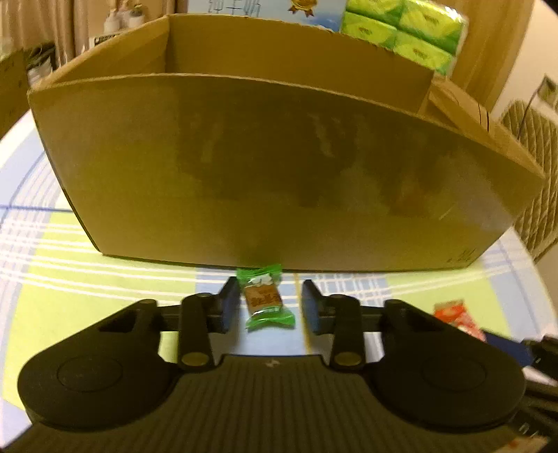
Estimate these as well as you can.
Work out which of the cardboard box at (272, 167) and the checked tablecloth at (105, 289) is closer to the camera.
the cardboard box
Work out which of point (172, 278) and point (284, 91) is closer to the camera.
point (284, 91)
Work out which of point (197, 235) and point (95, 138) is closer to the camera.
point (95, 138)
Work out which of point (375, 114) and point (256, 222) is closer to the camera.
point (375, 114)
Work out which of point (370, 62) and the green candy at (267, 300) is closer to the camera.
the green candy at (267, 300)
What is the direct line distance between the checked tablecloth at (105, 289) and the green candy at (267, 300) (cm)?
11.2 centimetres
